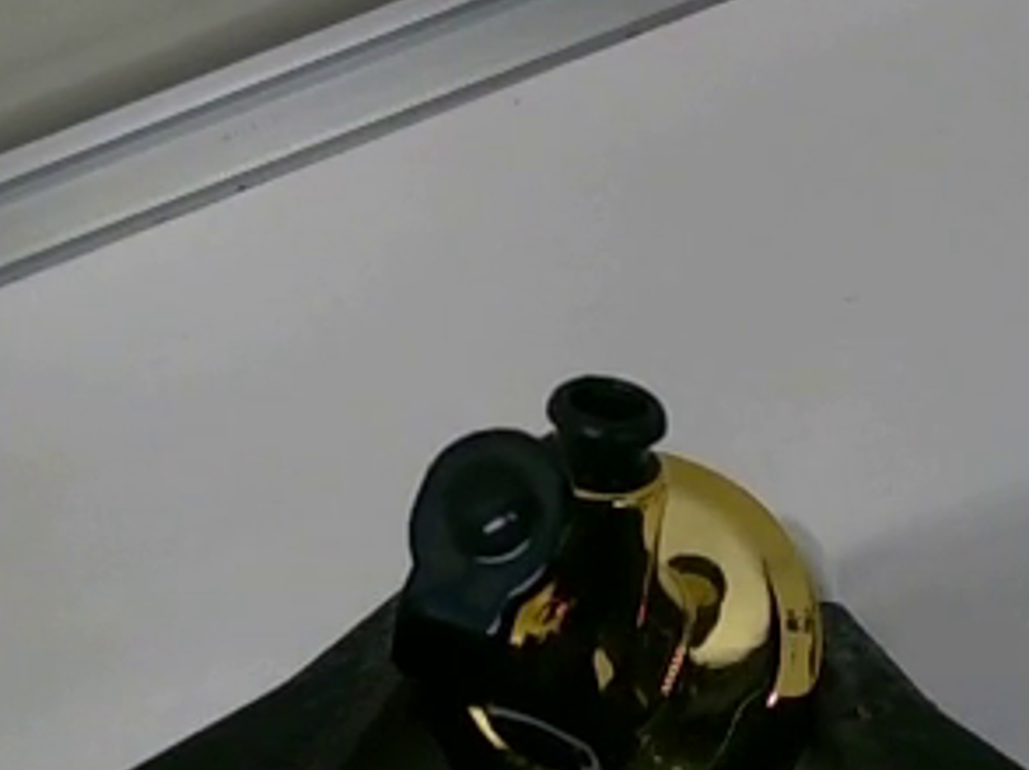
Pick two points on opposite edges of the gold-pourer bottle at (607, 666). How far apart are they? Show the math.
Actual size ≈ 3.7 cm
Edges: (450, 751), (804, 561)
Size in pixels = √((804 - 450)² + (751 - 561)²) = 402 px
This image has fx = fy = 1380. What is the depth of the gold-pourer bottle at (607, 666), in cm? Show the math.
Distance = focal length · actual size / size in pixels = 1380 · 3.7 / 402 = 12.7 cm
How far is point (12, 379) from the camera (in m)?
0.416
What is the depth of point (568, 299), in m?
0.408
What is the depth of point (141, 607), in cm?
39.4
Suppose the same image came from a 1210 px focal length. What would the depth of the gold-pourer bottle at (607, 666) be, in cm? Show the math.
Distance = focal length · actual size / size in pixels = 1210 · 3.7 / 402 = 11.1 cm
